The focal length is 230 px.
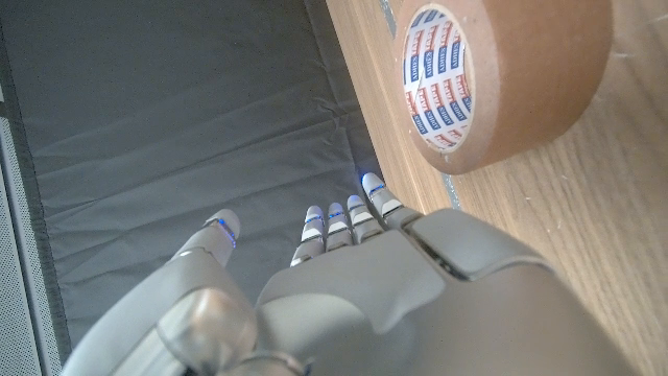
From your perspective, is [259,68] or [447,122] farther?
[259,68]

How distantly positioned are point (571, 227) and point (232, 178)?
0.56m

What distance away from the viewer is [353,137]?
545 millimetres

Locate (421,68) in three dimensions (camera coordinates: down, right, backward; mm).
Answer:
(-85, 68, -173)

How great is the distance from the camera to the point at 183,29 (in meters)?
0.59

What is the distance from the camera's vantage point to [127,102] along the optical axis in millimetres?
584

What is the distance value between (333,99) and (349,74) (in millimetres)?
66

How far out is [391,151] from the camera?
416mm

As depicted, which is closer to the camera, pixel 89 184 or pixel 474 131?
pixel 474 131

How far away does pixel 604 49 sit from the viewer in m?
0.10

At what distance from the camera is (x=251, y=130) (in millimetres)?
562

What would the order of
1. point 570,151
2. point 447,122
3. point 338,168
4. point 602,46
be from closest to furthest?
point 602,46 < point 570,151 < point 447,122 < point 338,168

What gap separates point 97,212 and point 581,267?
827 millimetres

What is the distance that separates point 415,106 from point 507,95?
0.09 metres

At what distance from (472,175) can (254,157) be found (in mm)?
468

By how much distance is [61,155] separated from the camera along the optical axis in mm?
583

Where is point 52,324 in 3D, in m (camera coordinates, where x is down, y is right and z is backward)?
(0.270, -0.619, -0.525)

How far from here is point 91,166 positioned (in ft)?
1.89

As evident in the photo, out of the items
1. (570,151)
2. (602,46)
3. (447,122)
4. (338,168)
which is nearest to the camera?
(602,46)

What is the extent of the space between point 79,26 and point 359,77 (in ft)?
2.43

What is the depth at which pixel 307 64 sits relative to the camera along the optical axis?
0.56m

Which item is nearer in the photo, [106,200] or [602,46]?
[602,46]

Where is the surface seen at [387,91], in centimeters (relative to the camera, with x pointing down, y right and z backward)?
(-14.0, 8.8, -34.9)
